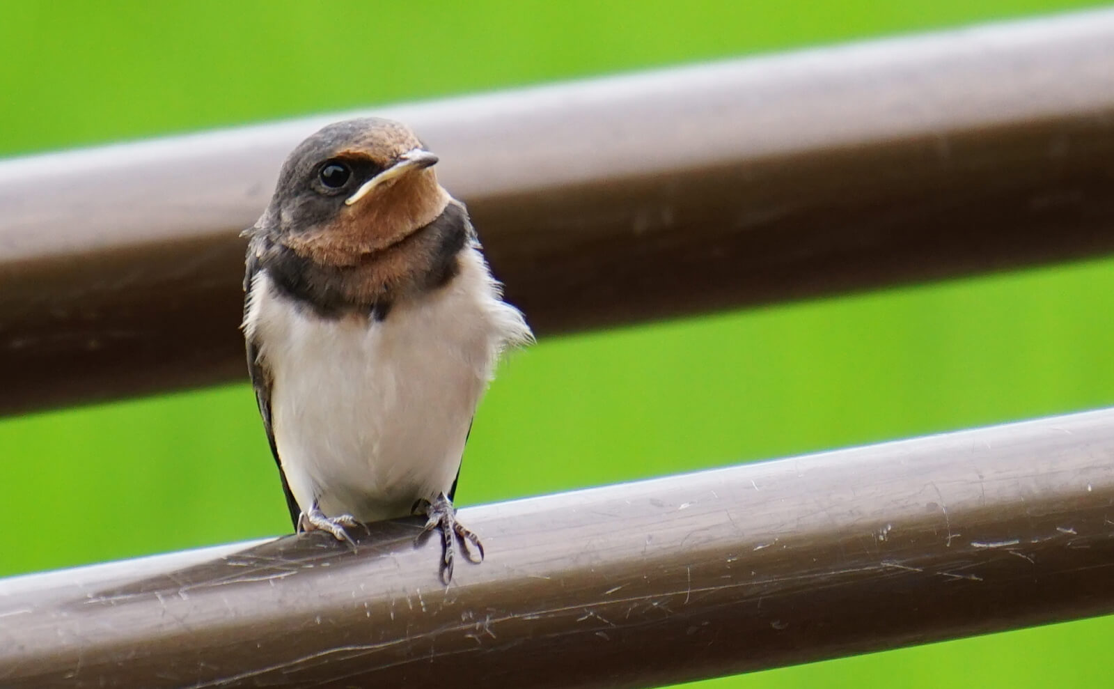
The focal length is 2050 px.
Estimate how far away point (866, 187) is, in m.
0.441
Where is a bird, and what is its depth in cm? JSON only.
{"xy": [372, 331], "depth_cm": 45.3}
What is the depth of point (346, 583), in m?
0.361
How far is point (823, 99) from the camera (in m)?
0.444
